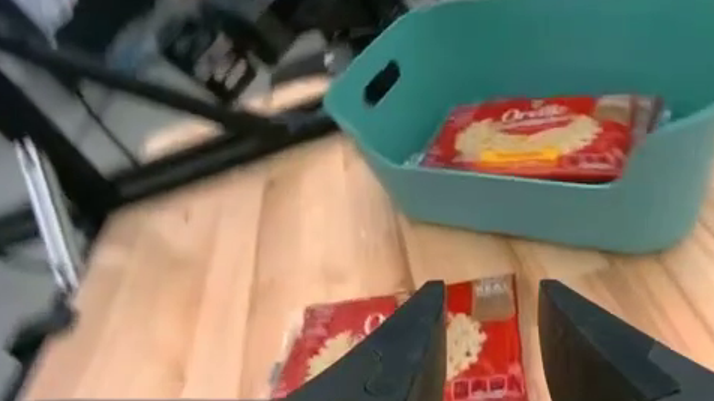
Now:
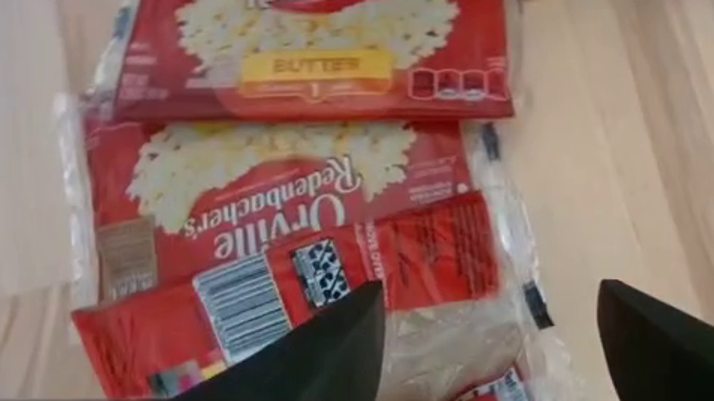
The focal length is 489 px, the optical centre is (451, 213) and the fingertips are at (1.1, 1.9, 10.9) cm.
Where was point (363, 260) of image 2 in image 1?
out of view
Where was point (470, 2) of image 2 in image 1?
[494, 329]
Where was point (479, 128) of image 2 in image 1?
out of view
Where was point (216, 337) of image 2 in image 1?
out of view
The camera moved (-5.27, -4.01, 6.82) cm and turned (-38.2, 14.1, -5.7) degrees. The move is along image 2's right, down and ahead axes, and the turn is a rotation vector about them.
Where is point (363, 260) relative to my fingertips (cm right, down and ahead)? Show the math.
Match in image 1: out of view, so can't triangulate
Depth ≈ 18.3 cm
Right of the camera = (x − centre x) × depth / focal length = (363 − 451) × 18.3 / 489 = -3.3 cm
Down from the camera = (y − centre y) × depth / focal length = (260 − 213) × 18.3 / 489 = 1.8 cm
From the fingertips = (right, down, depth) − fingertips = (-3.3, 1.8, 18.3) − (1.1, 1.9, 10.9) = (-4.4, -0.1, 7.4) cm
Between the fingers? no
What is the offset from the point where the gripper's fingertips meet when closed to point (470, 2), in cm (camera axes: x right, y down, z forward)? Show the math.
Match in image 1: (494, 329)
Lens distortion: small
Without the rotation = (494, 329) rotated by (38.2, -14.1, 5.7) degrees = (372, -18)
Shift in x = 372 − 470 = -98 px
Pixels from centre = 372 − 451 = -79 px
Depth = (focal length × move right − pixels from centre × move ahead) / shift = (489 × (-5.27) − (-79) × 6.82) / (-98) = (-2577.03 − (-538.78)) / (-98) = -2038.25 / (-98) = 20.8 cm
Right of the camera = (x − centre x) × depth / focal length = (470 − 451) × 20.8 / 489 = 0.8 cm
Down from the camera = (y − centre y) × depth / focal length = (2 − 213) × 20.8 / 489 = -9.0 cm
From the fingertips = (right, down, depth) − fingertips = (0.8, -9.0, 20.8) − (1.1, 1.9, 10.9) = (-0.3, -10.9, 9.9) cm
Between the fingers? no
